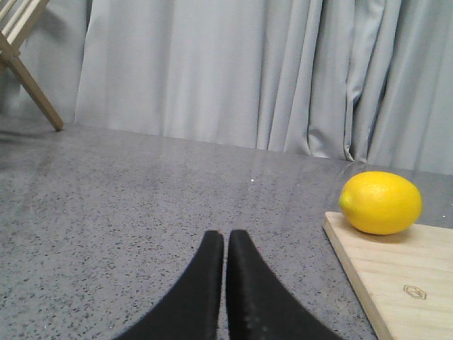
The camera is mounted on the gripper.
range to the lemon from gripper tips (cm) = 26.5
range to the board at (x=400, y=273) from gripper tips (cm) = 24.7
